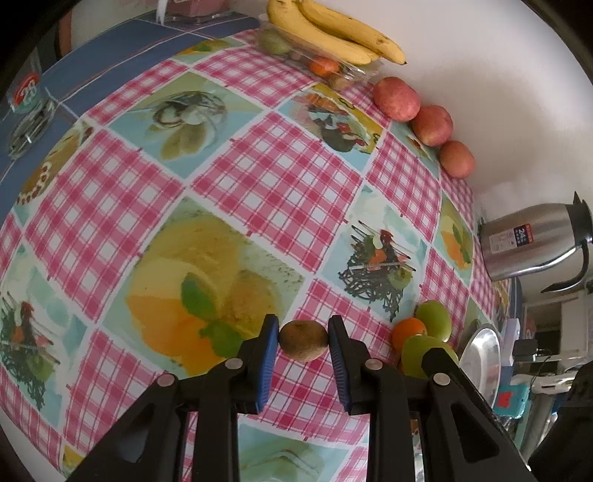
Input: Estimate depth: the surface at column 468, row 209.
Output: 34.6 cm, roughly.
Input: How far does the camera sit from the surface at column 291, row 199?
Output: Approximately 19.0 cm.
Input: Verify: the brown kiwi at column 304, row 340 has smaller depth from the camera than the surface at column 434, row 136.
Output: yes
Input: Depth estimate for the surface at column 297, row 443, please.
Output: It's roughly 14.7 cm from the lens.
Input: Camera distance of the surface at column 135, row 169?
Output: It's 13.8 cm away.
